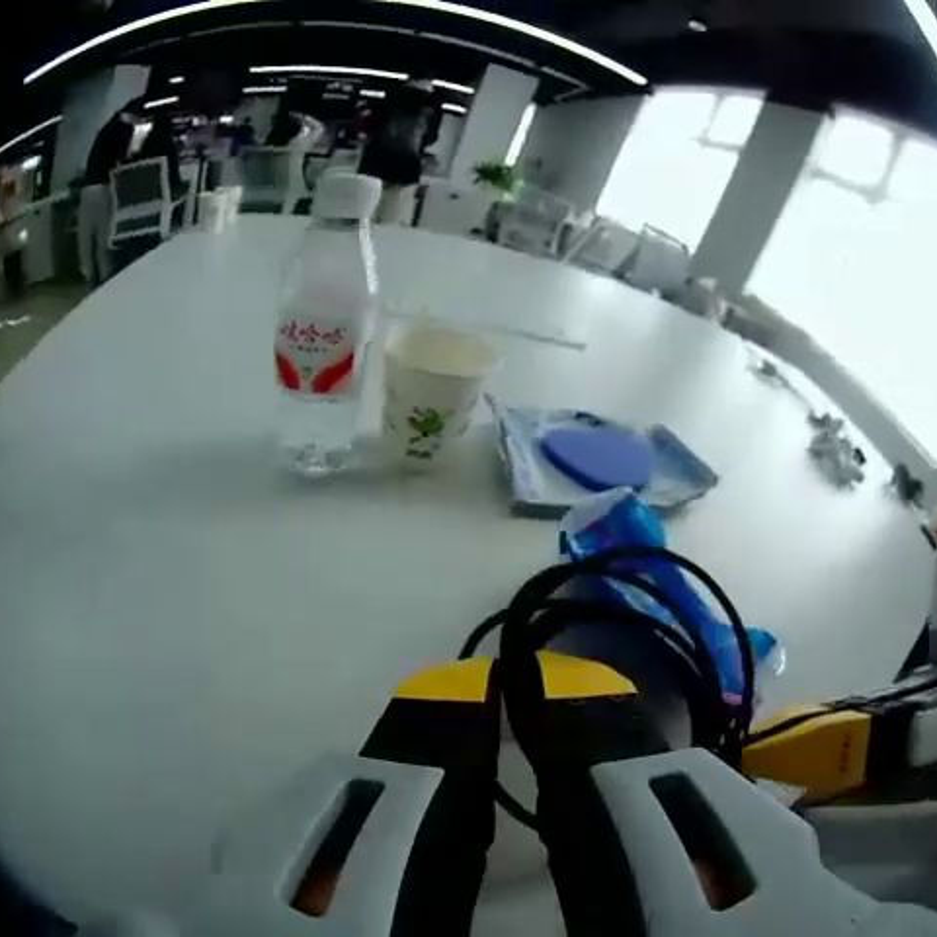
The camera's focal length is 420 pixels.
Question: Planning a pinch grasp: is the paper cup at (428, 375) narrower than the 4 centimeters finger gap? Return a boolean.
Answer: False

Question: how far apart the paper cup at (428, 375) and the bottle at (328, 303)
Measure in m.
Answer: ~0.070 meters.

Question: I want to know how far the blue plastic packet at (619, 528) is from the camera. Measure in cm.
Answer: ~19.2 centimeters.

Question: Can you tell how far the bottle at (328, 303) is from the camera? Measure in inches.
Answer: ~6.9 inches.

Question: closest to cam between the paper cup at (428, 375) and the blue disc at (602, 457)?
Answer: The paper cup.

